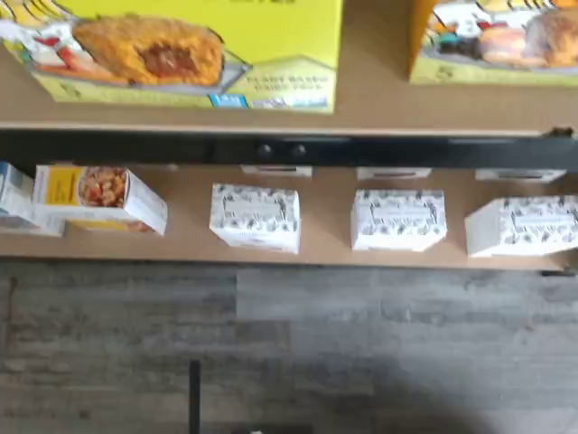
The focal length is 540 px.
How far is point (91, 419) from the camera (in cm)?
96.6
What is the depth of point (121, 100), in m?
0.30
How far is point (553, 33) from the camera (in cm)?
24.1
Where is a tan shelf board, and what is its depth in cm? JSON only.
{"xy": [326, 194], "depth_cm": 95.0}
